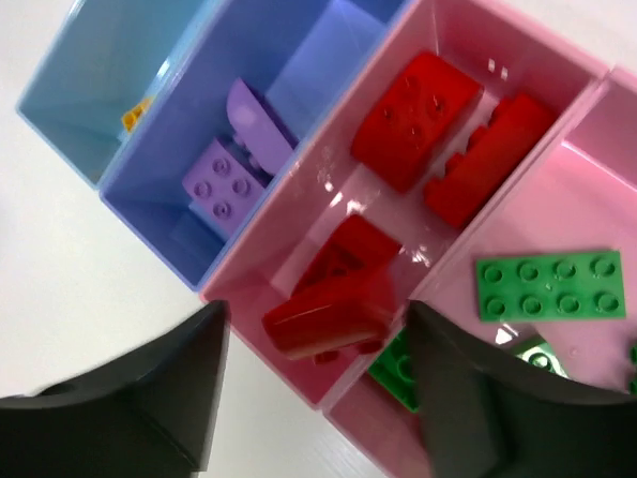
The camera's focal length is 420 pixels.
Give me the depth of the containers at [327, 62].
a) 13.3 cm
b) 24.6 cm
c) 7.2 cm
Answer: b)
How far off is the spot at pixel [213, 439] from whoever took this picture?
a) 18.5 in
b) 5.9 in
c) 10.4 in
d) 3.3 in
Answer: c)
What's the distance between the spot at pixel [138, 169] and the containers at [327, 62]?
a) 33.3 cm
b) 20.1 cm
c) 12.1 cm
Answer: c)
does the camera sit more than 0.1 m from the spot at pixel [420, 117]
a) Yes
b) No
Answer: a)
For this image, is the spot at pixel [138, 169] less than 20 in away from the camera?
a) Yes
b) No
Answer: a)
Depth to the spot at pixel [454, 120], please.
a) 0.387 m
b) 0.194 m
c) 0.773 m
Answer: b)
